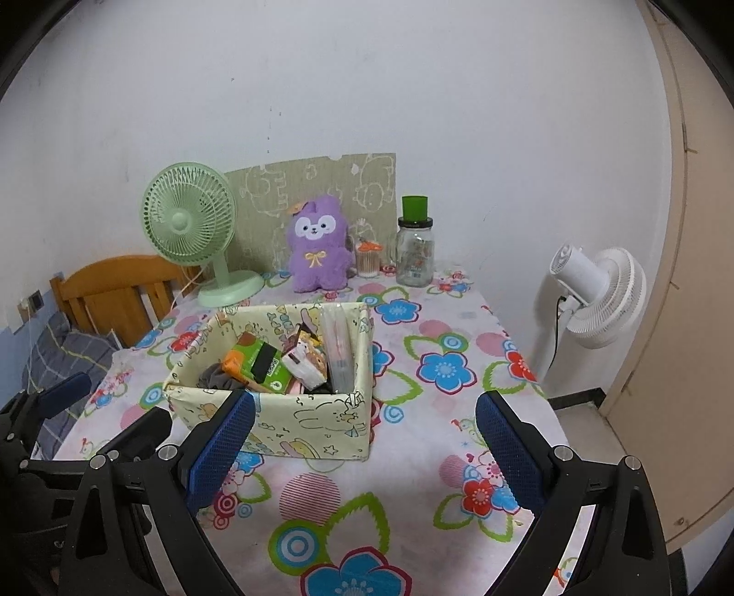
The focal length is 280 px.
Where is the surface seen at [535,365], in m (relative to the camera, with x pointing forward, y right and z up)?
(0.887, 0.624, -0.186)

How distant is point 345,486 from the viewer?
23.1 centimetres

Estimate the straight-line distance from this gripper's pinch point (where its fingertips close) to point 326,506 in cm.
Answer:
16.4

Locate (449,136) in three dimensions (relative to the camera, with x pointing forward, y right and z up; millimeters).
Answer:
(550, 200, 420)

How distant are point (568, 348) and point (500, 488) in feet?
3.049

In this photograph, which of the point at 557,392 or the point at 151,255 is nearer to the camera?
the point at 151,255

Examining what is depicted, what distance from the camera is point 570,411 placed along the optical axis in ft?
3.419

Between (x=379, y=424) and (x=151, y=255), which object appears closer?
(x=379, y=424)

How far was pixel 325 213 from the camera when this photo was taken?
1.956 feet

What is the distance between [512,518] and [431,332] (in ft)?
1.007

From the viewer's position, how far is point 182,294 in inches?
28.12

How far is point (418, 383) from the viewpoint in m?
0.346

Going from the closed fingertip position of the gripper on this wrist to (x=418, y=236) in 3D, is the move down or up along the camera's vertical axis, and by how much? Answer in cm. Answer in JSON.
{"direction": "up", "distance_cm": 19.0}

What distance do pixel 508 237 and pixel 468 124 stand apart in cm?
31.4

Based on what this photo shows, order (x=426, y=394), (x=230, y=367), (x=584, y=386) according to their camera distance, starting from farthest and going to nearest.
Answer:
(x=584, y=386) > (x=426, y=394) > (x=230, y=367)

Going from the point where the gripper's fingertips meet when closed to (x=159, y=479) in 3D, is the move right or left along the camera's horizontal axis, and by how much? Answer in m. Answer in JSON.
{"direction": "left", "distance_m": 0.057}

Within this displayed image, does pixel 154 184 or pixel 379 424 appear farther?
pixel 154 184

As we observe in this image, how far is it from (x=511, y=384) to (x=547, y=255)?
1.839ft

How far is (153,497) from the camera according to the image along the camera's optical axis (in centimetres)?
4.5

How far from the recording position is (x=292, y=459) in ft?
0.841

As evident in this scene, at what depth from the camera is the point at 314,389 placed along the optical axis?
290mm

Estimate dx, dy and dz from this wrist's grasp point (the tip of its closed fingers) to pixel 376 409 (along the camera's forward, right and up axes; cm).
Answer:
(18.4, 1.3, -7.3)

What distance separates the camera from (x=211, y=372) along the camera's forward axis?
0.270 m

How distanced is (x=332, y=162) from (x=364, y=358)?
52.6cm

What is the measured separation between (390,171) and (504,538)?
2.255 feet

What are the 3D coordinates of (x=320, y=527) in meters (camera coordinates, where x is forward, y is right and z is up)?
(0.192, -0.039, -0.185)

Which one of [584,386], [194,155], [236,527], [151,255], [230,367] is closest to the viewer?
[236,527]
